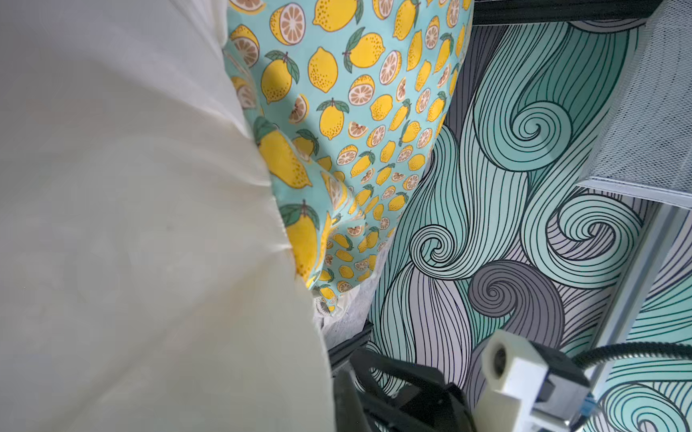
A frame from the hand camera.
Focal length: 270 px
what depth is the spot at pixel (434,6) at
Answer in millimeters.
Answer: ~241 mm
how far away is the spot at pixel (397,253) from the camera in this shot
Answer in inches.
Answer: ~27.3 in
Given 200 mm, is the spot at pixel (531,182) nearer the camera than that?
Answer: no
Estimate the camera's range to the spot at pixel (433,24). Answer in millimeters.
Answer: ~249 mm
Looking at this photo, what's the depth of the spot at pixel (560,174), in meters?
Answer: ~0.547 m
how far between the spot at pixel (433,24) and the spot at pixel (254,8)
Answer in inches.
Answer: ~6.4 in
